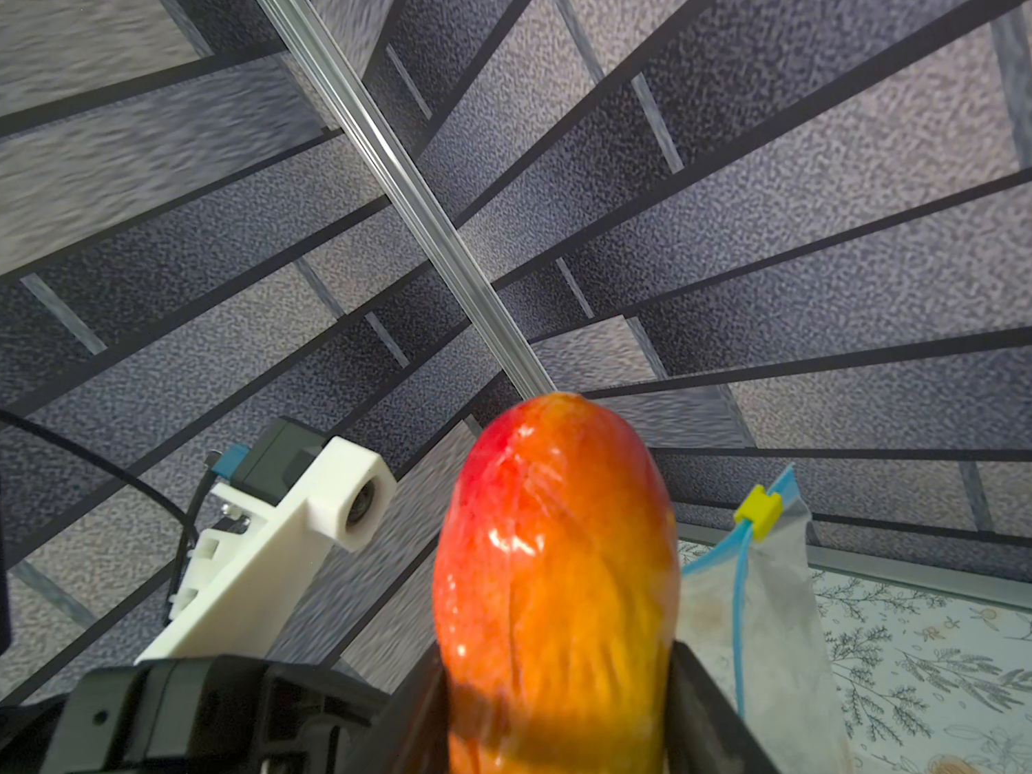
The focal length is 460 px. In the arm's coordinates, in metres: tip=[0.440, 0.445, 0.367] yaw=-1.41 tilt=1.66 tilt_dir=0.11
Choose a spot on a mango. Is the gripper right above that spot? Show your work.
Mango: pixel (555, 560)
Going straight down, the gripper lands at: (553, 669)
Gap right in the picture: about 0.017 m
Gap up in the picture: about -0.009 m, after correcting for the viewing angle (in raw pixels, the point is above the landing spot)
Picture right, in the arm's axes = (cos(yaw), sin(yaw)) = (cos(-1.41), sin(-1.41)) = (0.160, -0.987)
Picture up, in the arm's axes = (-sin(yaw), cos(yaw)) = (0.987, 0.160)
Move = gap right * picture right + gap up * picture up = 0.017 * (0.160, -0.987) + (-0.009) * (0.987, 0.160) = (-0.006, -0.018) m
Goal = tip + move = (0.440, 0.445) + (-0.006, -0.018) = (0.434, 0.427) m
Length of the move = sqrt((-0.006)^2 + (-0.018)^2) = 0.019 m
Lined up (within 0.02 m)? 0.019 < 0.02, so yes
